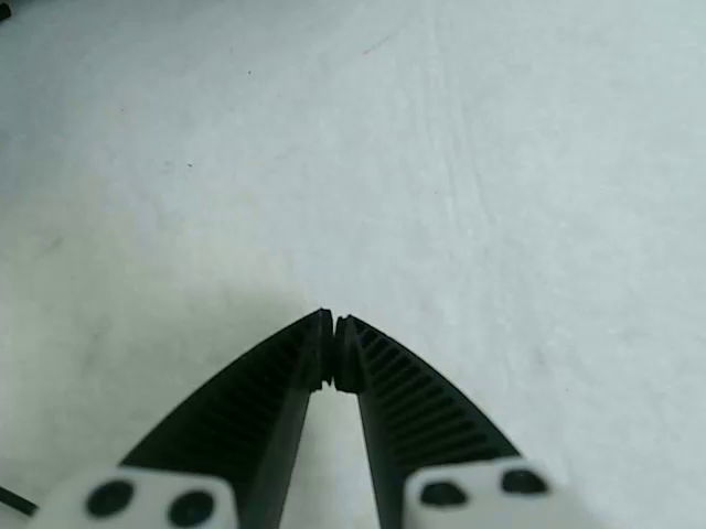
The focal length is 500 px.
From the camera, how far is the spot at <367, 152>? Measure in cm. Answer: around 17 cm
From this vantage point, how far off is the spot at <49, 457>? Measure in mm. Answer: around 157 mm
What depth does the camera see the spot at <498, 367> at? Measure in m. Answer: around 0.16 m
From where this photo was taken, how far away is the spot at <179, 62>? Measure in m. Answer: around 0.19 m
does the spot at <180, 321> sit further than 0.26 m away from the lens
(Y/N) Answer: N
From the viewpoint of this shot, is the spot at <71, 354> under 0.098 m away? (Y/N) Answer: N
